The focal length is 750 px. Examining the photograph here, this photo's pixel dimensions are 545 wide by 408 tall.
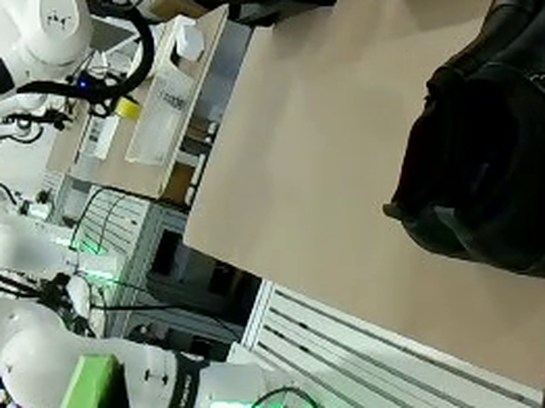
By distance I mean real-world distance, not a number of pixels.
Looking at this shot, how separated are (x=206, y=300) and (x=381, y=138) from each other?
161.2 centimetres

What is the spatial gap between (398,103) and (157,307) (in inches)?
59.79

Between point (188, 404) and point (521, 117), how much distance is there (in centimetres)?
73.8

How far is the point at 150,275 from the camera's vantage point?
225.1 centimetres

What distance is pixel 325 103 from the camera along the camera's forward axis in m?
0.946

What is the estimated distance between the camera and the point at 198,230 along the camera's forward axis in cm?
121.7

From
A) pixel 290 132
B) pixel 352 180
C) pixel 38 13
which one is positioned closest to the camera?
pixel 352 180

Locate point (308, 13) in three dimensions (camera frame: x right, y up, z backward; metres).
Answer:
(0.053, 0.282, -1.096)

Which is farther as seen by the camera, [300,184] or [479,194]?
[300,184]

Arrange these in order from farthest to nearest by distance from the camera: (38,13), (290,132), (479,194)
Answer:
(290,132), (38,13), (479,194)

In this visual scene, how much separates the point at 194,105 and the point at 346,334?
1310 millimetres

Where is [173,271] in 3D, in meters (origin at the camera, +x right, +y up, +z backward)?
(-0.313, -0.215, -2.373)

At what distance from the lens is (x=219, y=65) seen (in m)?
2.267

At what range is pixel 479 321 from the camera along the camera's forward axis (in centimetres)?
56.4

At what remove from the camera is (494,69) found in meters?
0.490

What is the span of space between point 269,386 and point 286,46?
50.9cm

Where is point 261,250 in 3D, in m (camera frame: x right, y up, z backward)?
(-0.015, -0.060, -0.972)

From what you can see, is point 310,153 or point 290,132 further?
point 290,132

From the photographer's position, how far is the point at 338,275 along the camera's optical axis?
78.0cm

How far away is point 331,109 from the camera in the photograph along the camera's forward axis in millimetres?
923

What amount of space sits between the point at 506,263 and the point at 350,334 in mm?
511

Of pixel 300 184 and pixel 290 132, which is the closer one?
pixel 300 184

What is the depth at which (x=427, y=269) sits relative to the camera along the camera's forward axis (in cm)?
64.8
